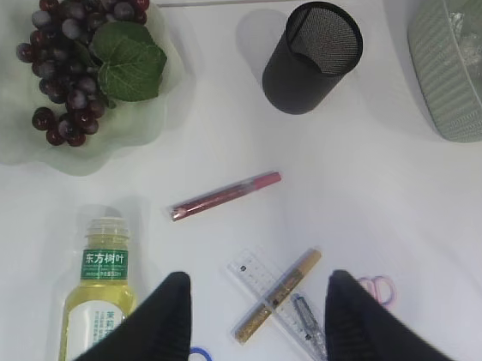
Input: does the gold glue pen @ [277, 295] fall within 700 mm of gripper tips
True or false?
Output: True
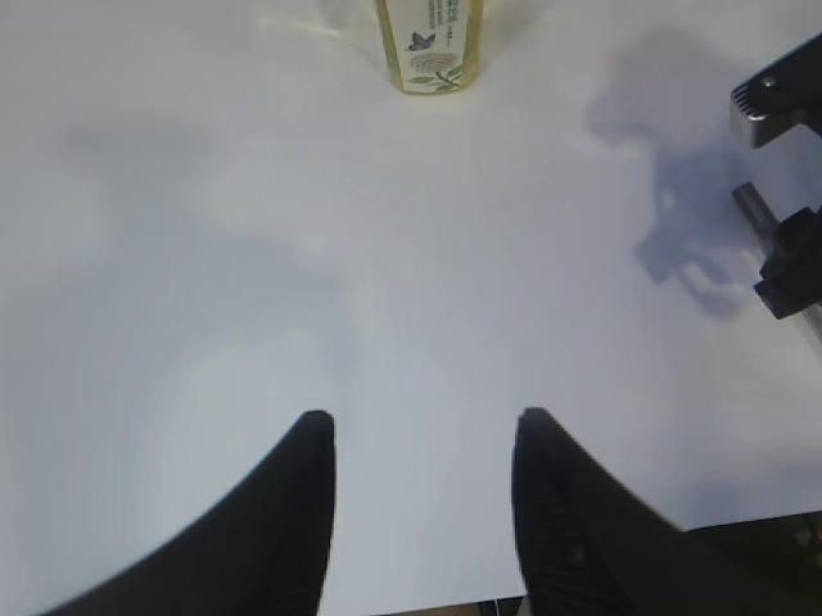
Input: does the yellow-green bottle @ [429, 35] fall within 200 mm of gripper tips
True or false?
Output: False
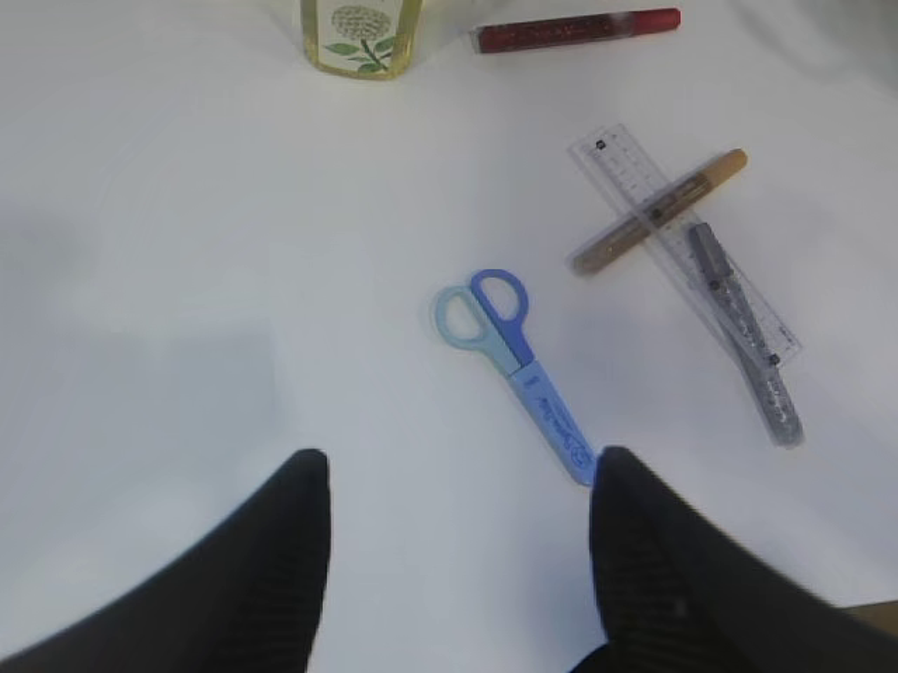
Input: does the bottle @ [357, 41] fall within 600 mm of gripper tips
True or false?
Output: True
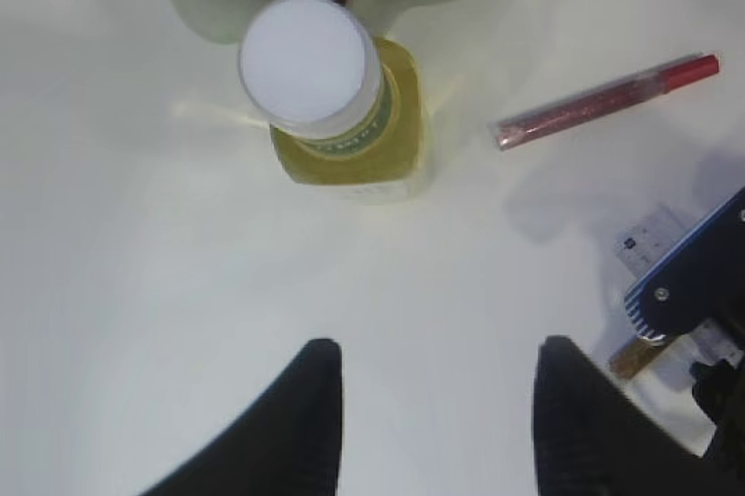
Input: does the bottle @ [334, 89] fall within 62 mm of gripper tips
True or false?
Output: False
